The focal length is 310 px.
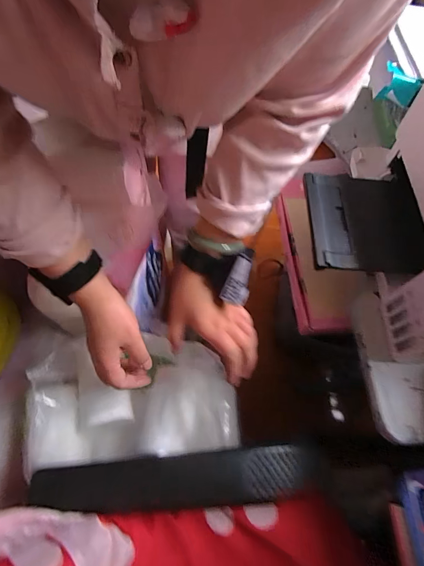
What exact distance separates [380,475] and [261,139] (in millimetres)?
600

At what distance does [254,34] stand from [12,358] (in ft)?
1.914

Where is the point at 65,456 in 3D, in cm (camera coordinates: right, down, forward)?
(-21.4, 25.4, 45.4)

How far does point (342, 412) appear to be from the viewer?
66.7cm

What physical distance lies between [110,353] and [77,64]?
297 mm

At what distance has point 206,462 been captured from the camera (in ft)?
1.457

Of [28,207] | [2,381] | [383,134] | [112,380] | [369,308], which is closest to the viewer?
[28,207]

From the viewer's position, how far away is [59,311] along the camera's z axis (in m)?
0.517

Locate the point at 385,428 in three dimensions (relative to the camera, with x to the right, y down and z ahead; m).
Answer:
(0.213, 0.177, 0.380)

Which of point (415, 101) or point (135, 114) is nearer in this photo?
point (135, 114)

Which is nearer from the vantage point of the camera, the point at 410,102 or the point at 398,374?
the point at 398,374

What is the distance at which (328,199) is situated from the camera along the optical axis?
1.552 ft

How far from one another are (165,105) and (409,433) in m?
0.444

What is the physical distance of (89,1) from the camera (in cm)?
15.6

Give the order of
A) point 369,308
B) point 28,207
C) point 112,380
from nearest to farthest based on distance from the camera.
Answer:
point 28,207, point 112,380, point 369,308

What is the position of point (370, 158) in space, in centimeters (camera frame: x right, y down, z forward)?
(27.7, -21.7, 54.2)

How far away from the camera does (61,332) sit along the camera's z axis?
2.025ft

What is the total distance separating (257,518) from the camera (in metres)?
0.412

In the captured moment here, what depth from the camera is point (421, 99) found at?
0.442 meters

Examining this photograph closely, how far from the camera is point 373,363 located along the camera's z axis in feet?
1.338

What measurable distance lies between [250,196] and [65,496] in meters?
0.414

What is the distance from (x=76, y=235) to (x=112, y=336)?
0.417ft

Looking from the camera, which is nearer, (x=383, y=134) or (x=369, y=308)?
(x=369, y=308)
